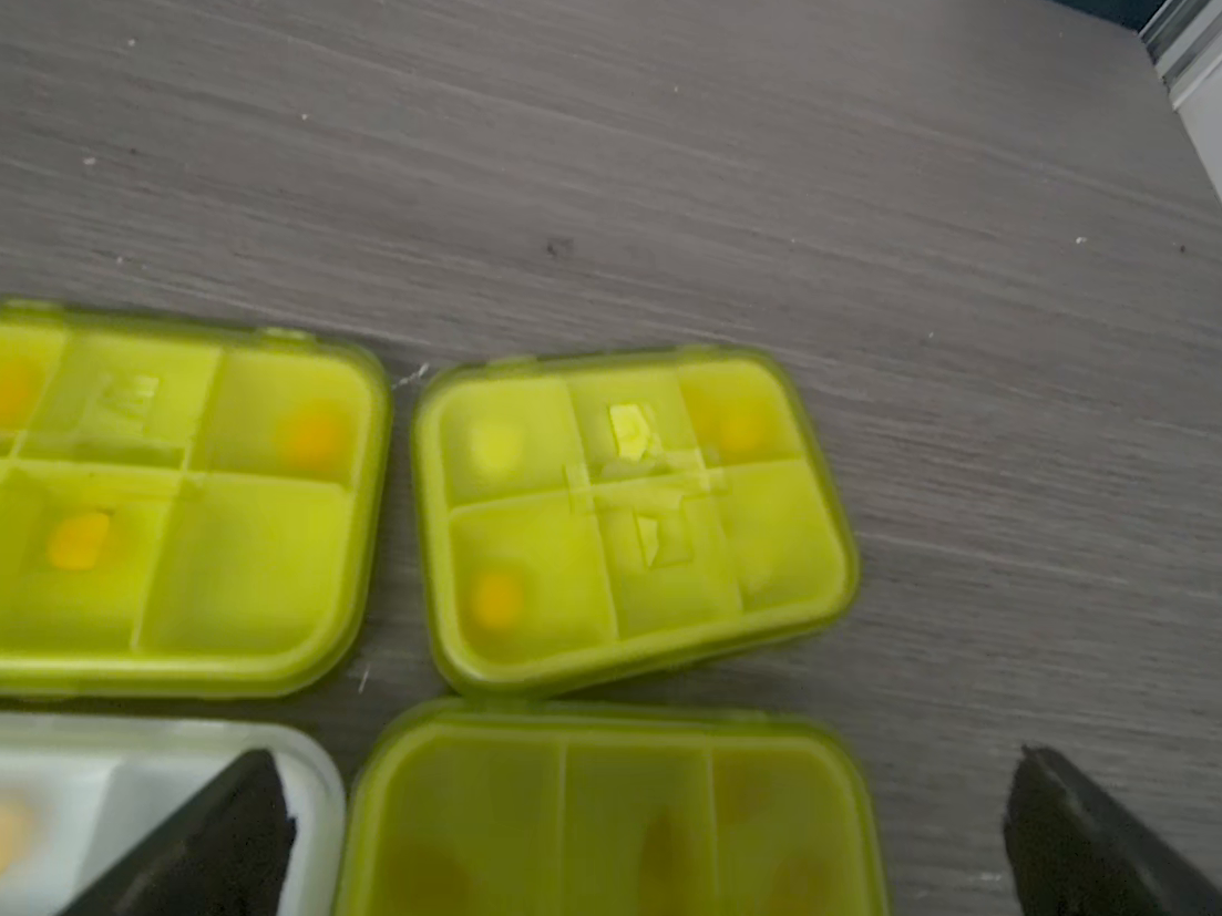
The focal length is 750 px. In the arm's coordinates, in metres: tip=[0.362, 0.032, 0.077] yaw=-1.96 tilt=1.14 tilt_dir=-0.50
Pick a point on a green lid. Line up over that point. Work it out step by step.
Green lid: pixel (594, 863)
Spot straight below the gripper: (620, 831)
Offset right in the image ≈ -0.004 m
Offset up in the image ≈ -0.004 m
Image right, in the arm's axes = (cos(yaw), sin(yaw)) = (cos(-1.96), sin(-1.96)) = (-0.379, -0.925)
Image up, in the arm's axes = (-sin(yaw), cos(yaw)) = (0.925, -0.379)
Move = offset right × image right + offset up × image up = -0.004 × (-0.379, -0.925) + (-0.004) × (0.925, -0.379) = (-0.002, 0.005) m
New position = tip + move = (0.362, 0.032) + (-0.002, 0.005) = (0.360, 0.037) m
Length of the move = √((-0.002)² + 0.005²) = 0.005 m
Lined up already (within 0.02 m)? 0.005 < 0.02, so yes
